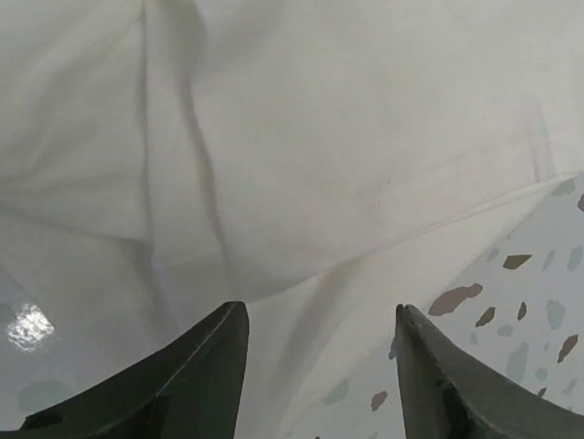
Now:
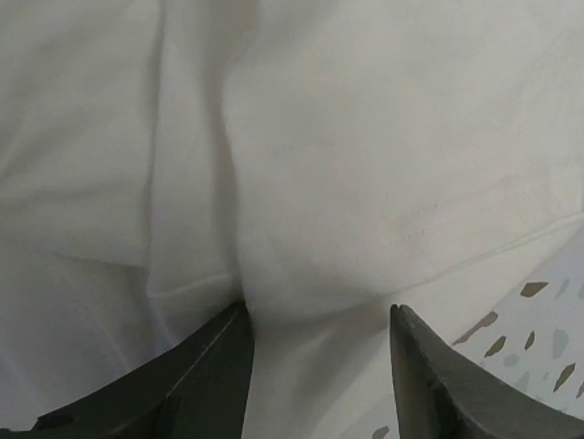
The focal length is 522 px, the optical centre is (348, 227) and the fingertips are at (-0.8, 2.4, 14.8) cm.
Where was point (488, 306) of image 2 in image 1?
[457, 272]
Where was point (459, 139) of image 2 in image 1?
[405, 127]
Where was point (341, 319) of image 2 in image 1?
[318, 281]
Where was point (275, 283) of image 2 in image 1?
[256, 249]
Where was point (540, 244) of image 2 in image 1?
[499, 213]
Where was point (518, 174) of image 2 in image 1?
[466, 152]
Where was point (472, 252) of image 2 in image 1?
[429, 222]
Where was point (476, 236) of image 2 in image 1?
[431, 208]
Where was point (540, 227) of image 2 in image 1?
[494, 197]
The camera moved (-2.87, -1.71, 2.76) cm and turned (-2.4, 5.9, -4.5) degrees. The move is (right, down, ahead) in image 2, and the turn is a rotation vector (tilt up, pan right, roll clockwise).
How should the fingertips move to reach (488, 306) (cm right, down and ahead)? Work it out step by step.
In image 1: (457, 272)
Lens distortion: small
Corrected for the turn = (457, 272) rotated by (2.4, -5.9, 4.5) degrees = (399, 256)
Parallax in x = 399 - 488 = -89 px
Pixels from centre = 399 - 348 = 51 px
Depth = (focal length · move right - pixels from centre · move ahead) / parallax = (522 · (-2.87) - 51 · 2.76) / (-89) = (-1498.14 - 140.76) / (-89) = -1638.9 / (-89) = 18.4 cm
Right of the camera = (x - centre x) · depth / focal length = (488 - 348) · 18.4 / 522 = 4.9 cm
Down from the camera = (y - centre y) · depth / focal length = (306 - 227) · 18.4 / 522 = 2.8 cm
Offset = (right, down, depth) - fingertips = (4.9, 2.8, 18.4) - (-0.8, 2.4, 14.8) = (5.7, 0.4, 3.6) cm
Between the fingers? no
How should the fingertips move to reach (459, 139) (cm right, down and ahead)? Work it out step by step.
In image 1: (405, 127)
Lens distortion: small
Corrected for the turn = (405, 127) rotated by (2.4, -5.9, 4.5) degrees = (360, 108)
Parallax in x = 360 - 459 = -99 px
Pixels from centre = 360 - 348 = 12 px
Depth = (focal length · move right - pixels from centre · move ahead) / parallax = (522 · (-2.87) - 12 · 2.76) / (-99) = (-1498.14 - 33.12) / (-99) = -1531.26 / (-99) = 15.5 cm
Right of the camera = (x - centre x) · depth / focal length = (459 - 348) · 15.5 / 522 = 3.3 cm
Down from the camera = (y - centre y) · depth / focal length = (139 - 227) · 15.5 / 522 = -2.6 cm
Offset = (right, down, depth) - fingertips = (3.3, -2.6, 15.5) - (-0.8, 2.4, 14.8) = (4.1, -5.0, 0.7) cm
Between the fingers? no
